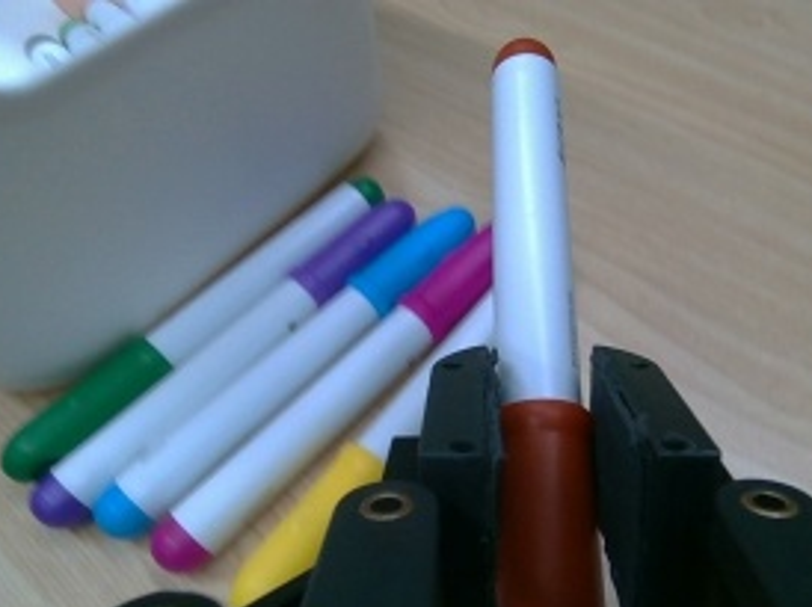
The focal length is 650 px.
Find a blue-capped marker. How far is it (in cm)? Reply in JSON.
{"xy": [164, 475], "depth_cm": 15.9}
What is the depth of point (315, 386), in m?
0.173
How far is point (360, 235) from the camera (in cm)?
20.0
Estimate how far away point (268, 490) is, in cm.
16.1
